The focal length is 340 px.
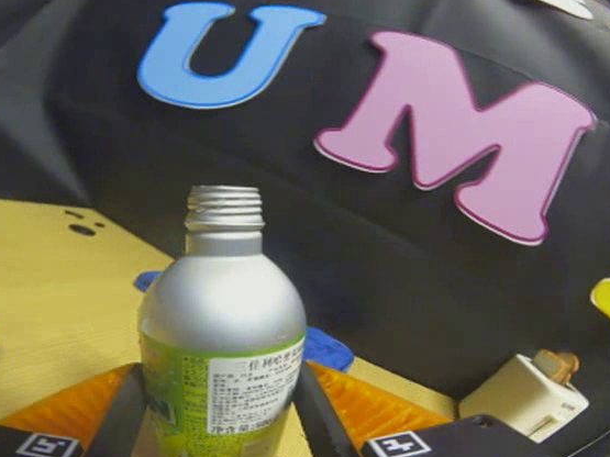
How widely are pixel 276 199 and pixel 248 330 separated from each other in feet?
1.379

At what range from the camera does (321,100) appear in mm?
468

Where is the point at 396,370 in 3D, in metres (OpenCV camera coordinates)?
(0.172, 0.263, 0.504)

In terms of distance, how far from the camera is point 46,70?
16.35 inches

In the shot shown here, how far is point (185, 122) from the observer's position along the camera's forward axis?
1.690 ft

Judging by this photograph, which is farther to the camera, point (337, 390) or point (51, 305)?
point (51, 305)

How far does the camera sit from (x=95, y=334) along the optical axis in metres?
0.240

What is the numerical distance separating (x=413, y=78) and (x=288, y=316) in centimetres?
47.4

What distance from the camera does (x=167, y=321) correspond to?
0.317 ft

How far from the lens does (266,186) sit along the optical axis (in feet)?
1.667

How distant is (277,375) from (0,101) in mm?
738

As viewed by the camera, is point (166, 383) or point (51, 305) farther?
point (51, 305)

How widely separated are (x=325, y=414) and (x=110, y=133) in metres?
0.662

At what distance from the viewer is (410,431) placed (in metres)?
0.082

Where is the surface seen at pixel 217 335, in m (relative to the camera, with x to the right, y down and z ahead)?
(-0.026, 0.037, 0.095)

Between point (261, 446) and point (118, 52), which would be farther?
point (118, 52)

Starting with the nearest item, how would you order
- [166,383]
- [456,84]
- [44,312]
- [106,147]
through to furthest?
[166,383]
[44,312]
[456,84]
[106,147]

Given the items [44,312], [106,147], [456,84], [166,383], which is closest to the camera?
[166,383]

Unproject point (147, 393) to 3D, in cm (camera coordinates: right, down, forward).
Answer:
(-5.9, 7.4, 10.5)

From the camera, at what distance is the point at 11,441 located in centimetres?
4.0

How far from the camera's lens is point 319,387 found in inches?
4.64

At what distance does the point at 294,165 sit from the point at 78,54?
0.482 meters

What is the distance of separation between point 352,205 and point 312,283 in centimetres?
15.0
